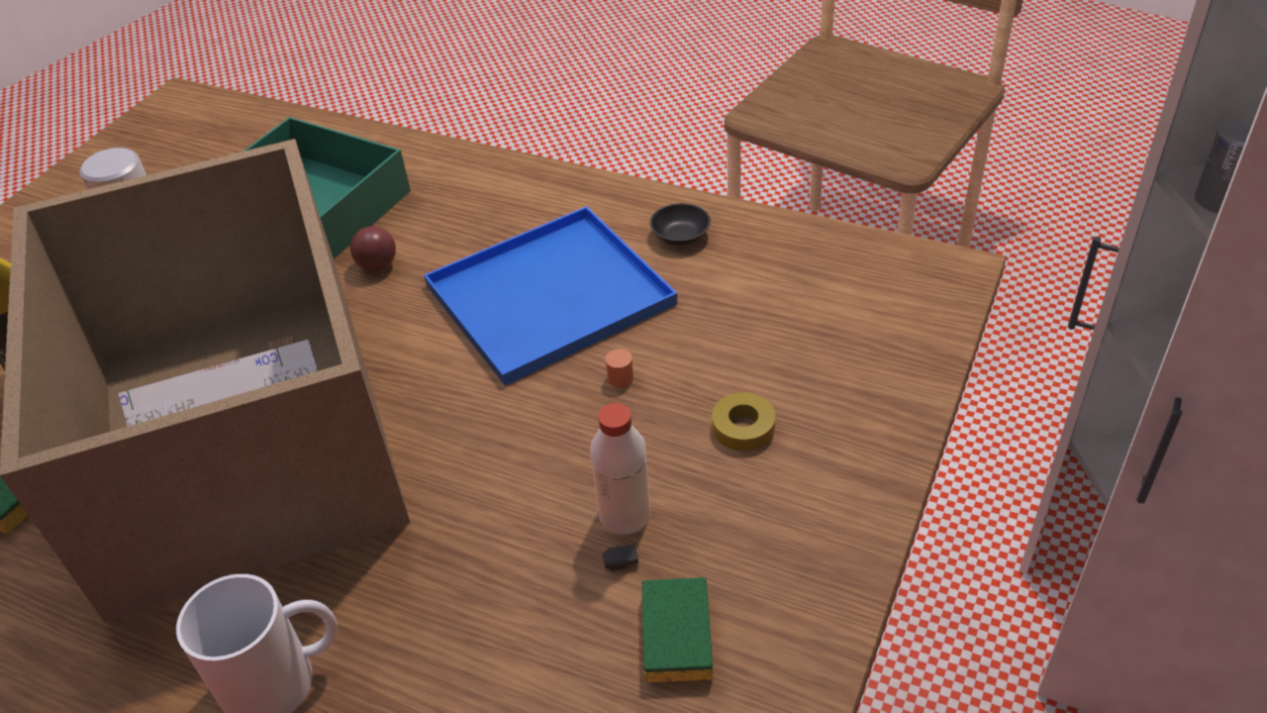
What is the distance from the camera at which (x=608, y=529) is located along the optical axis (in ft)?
3.644

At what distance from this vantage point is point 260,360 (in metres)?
1.185

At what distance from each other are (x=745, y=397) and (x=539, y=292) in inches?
12.40

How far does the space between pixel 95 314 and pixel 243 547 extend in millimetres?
405

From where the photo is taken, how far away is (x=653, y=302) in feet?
4.344

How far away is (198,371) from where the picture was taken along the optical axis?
1.172 meters

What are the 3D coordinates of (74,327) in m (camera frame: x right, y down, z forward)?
(-0.617, -0.032, 1.233)

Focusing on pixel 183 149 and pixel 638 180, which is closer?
pixel 638 180

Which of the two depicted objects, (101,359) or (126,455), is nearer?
(126,455)

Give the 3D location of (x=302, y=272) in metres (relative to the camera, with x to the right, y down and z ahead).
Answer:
(-0.402, -0.101, 1.355)

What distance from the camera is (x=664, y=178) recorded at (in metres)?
2.871

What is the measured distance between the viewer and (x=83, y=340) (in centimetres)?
125.4

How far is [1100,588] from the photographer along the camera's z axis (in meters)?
1.567

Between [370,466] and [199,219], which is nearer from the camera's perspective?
[370,466]

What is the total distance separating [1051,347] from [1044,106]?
0.946m

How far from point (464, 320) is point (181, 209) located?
1.111 ft

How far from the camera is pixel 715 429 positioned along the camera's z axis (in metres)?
1.181

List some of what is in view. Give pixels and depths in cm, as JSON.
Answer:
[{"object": "tray", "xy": [548, 293], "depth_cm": 137.0}, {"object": "mug", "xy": [259, 665], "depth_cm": 92.9}]
